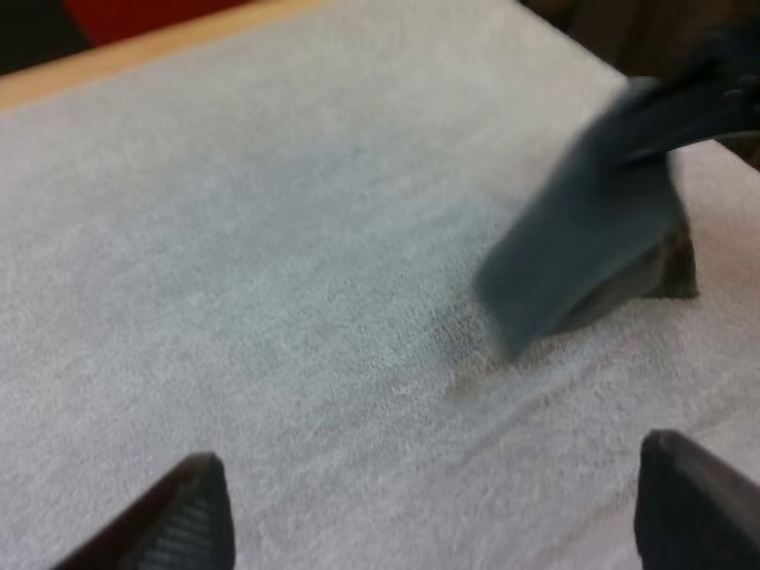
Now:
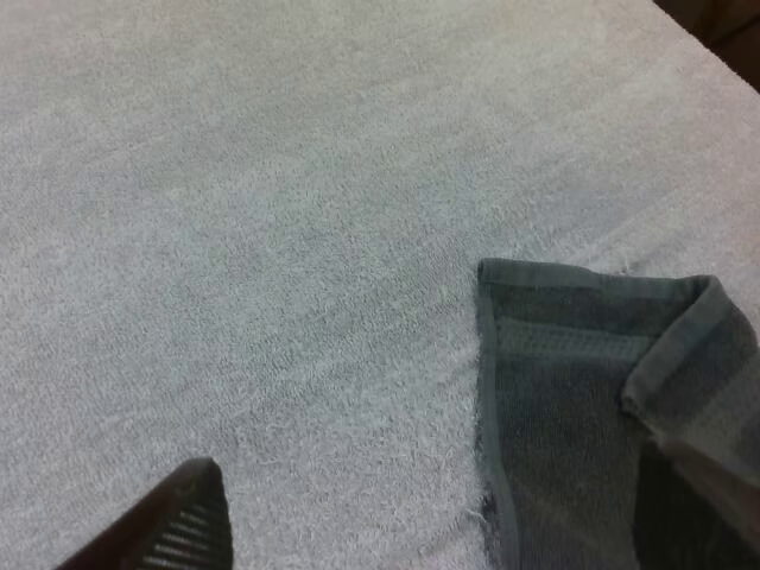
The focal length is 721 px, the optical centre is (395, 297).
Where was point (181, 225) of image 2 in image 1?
[201, 328]
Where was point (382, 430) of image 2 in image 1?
[400, 516]
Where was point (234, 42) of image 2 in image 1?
[245, 153]
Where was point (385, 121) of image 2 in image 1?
[388, 216]
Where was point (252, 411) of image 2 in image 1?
[273, 505]
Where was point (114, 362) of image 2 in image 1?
[142, 464]
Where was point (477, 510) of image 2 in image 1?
out of view
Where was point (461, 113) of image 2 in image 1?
[459, 203]
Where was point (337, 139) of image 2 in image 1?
[344, 236]
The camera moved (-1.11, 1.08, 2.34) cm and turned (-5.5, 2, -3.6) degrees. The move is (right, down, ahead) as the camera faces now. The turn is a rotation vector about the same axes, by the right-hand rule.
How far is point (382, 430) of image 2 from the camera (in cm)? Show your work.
In image 1: (400, 516)
Lens distortion: small
Corrected for the turn = (400, 516) rotated by (5.5, -2, 3.6) degrees = (364, 442)
Disparity in x = 364 − 382 = -18 px
Pixels from centre = 364 − 395 = -31 px
Depth = (focal length × move right − pixels from centre × move ahead) ÷ disparity = (721 × (-1.11) − (-31) × 2.34) ÷ (-18) = (-800.31 − (-72.54)) ÷ (-18) = -727.77 ÷ (-18) = 40.4 cm
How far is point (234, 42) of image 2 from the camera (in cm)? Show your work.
In image 1: (245, 153)
Lens distortion: small
Corrected for the turn = (245, 153) rotated by (5.5, -2, 3.6) degrees = (226, 68)
Disparity in y = 68 − 42 = 26 px
Pixels from centre = 68 − 297 = -229 px
Depth = (focal length × move down − pixels from centre × move ahead) ÷ disparity = (721 × 1.08 − (-229) × 2.34) ÷ 26 = (778.68 − (-535.86)) ÷ 26 = 1314.54 ÷ 26 = 50.6 cm
